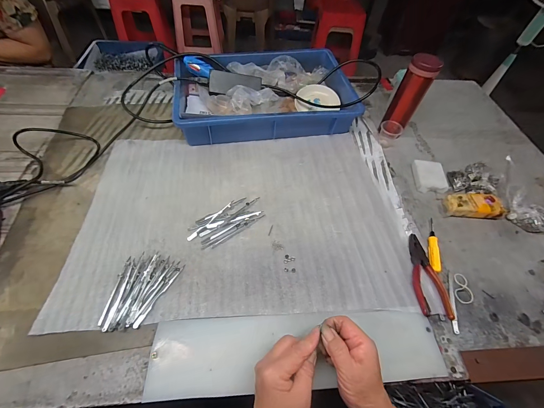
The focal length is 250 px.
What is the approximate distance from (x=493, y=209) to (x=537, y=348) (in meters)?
0.236

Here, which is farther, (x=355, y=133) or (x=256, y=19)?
(x=256, y=19)

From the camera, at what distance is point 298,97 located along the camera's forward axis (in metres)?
0.657

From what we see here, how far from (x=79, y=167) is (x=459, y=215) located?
2.544ft

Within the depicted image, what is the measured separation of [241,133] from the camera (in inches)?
22.68

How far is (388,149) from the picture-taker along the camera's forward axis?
622mm

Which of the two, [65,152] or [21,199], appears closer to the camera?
[21,199]

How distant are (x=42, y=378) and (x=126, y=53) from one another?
1122mm

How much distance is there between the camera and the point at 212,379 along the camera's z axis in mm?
329

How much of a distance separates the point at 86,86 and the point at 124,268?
1.819 feet

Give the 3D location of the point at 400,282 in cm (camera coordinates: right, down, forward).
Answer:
(21.3, 13.0, 42.0)

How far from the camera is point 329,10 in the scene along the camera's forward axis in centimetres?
144.6

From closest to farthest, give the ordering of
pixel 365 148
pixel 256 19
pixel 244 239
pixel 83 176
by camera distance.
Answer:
pixel 244 239 < pixel 83 176 < pixel 365 148 < pixel 256 19

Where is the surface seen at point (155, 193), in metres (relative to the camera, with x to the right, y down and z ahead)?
(-0.232, -0.021, 0.504)

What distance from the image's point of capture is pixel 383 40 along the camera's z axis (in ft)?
6.637

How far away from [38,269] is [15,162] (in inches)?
10.46

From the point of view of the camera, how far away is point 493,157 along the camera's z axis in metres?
0.637

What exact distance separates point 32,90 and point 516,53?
7.100ft

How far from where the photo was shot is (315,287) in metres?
0.412

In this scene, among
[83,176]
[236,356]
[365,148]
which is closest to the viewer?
[236,356]

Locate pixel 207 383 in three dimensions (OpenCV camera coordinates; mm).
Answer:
(-83, 230, 326)

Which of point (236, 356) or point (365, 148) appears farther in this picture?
point (365, 148)

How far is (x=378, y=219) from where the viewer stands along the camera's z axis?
0.499 metres
